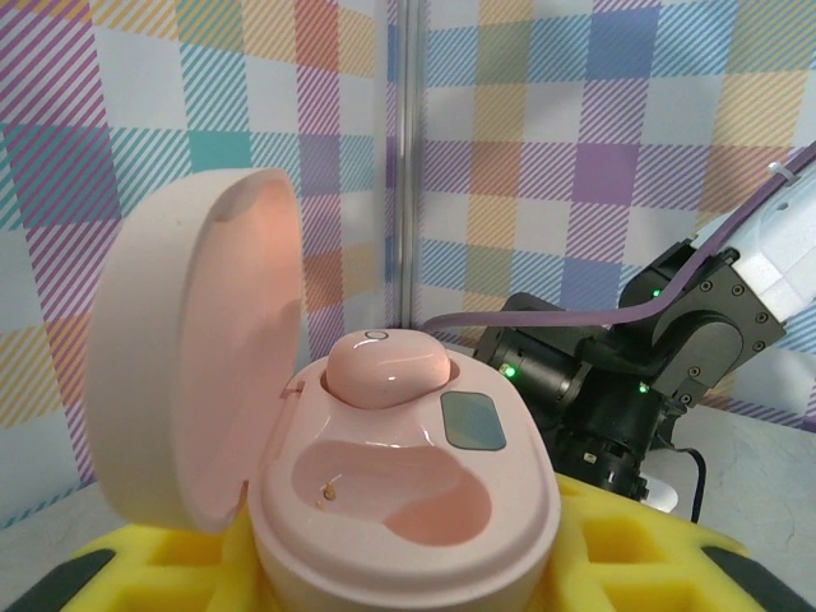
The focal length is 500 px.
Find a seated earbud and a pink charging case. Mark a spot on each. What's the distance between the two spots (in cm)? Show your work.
Seated earbud: pixel (378, 369), depth ≈ 8.1 cm
Pink charging case: pixel (417, 504), depth ≈ 6.3 cm
Offset across the image ≈ 1.6 cm
Depth offset = 8.1 - 6.3 = 1.8 cm
Distance = sqrt(offset across the image^2 + depth offset^2) = sqrt(1.6^2 + 1.8^2) = 2.4 cm
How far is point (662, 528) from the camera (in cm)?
6.5
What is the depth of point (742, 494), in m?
0.502
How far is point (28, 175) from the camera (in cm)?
43.3
